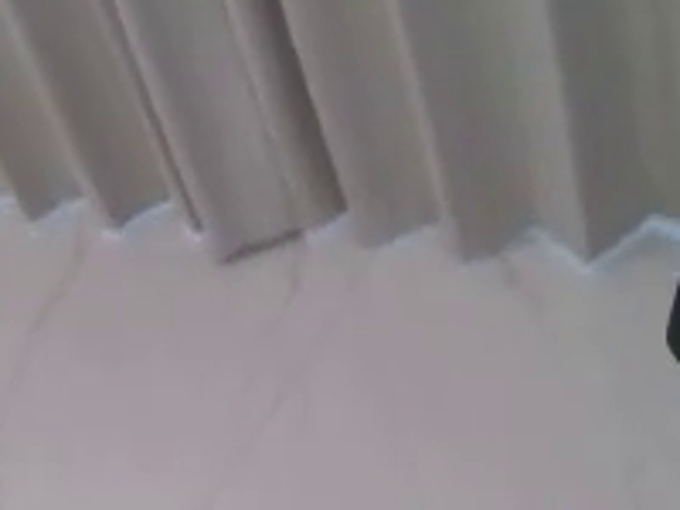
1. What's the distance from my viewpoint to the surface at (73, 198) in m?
2.03
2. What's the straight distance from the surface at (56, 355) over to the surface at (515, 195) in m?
0.74
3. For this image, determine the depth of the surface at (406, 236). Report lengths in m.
1.74
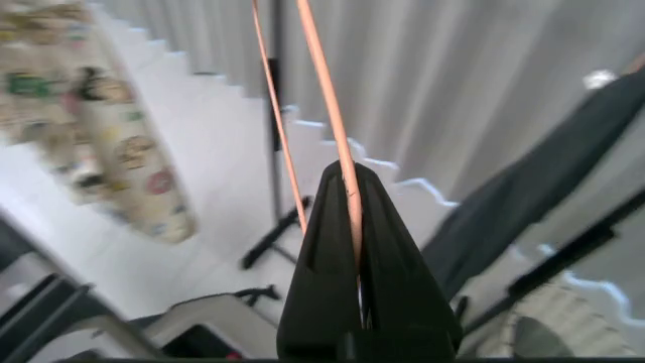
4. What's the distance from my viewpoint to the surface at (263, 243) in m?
1.23
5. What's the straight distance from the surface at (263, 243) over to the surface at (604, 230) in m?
1.00
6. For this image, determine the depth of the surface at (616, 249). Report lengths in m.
1.11
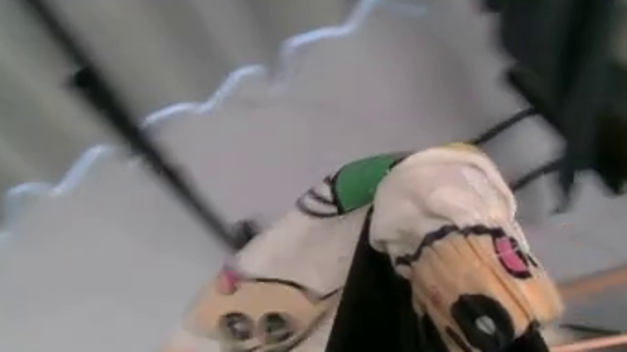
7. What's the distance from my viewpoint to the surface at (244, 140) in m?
1.50
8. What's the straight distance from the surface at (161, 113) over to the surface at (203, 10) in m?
0.31
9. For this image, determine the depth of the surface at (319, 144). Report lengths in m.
1.45
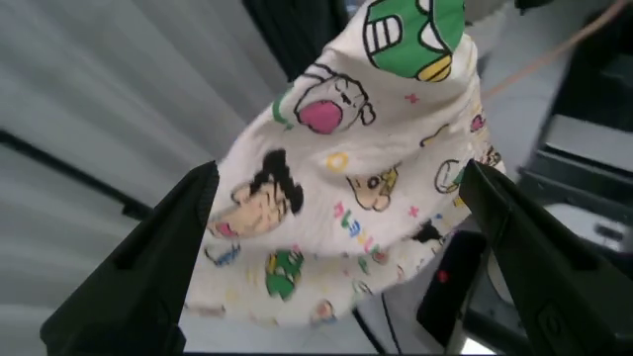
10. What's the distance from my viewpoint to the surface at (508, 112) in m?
1.22
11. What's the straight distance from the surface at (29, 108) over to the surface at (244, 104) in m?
0.79
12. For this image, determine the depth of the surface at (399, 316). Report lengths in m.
0.83
